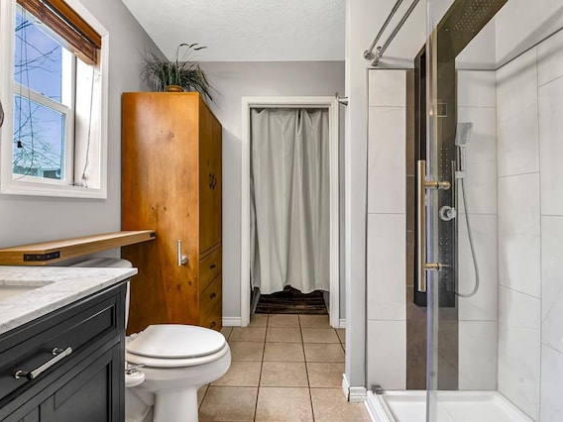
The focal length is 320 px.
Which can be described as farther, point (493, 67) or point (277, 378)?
point (277, 378)

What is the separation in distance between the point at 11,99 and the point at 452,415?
6.58 feet

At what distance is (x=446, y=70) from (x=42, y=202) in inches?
68.6

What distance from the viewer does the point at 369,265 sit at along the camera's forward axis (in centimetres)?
178

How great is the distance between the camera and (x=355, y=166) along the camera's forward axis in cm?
178

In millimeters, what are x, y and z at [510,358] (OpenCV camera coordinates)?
(765, 490, 1076)

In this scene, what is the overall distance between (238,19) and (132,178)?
4.33ft

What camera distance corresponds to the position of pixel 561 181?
3.06ft

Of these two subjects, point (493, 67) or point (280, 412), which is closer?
point (493, 67)

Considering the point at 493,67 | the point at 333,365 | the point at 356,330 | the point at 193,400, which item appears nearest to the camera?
the point at 493,67

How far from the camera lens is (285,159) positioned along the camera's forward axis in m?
3.21

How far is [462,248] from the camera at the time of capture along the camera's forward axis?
3.83 feet

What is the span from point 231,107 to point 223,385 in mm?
2168

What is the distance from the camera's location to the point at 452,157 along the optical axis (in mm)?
1165

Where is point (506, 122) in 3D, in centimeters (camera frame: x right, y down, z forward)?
(74, -29, 105)

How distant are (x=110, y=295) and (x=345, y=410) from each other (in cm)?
139

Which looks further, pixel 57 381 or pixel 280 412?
pixel 280 412

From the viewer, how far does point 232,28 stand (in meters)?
2.35

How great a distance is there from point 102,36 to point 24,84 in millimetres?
627

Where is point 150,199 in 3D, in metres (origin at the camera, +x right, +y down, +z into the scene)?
(-0.83, -0.07, 2.04)

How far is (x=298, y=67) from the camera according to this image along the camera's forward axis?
2.84 m

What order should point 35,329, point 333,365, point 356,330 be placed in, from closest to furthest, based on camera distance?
point 35,329
point 356,330
point 333,365

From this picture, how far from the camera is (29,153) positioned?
143 cm
